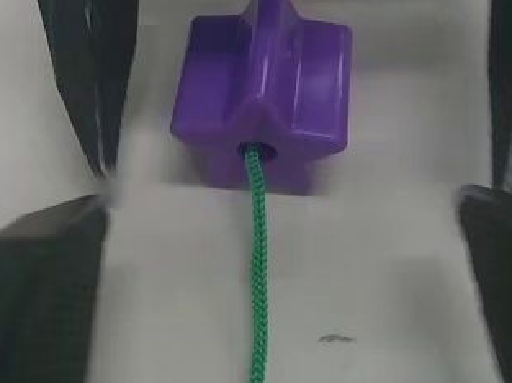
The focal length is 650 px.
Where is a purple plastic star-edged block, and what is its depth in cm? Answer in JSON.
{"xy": [264, 81], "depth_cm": 11.9}
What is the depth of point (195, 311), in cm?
12.4
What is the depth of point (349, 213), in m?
0.135
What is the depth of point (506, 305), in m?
0.081
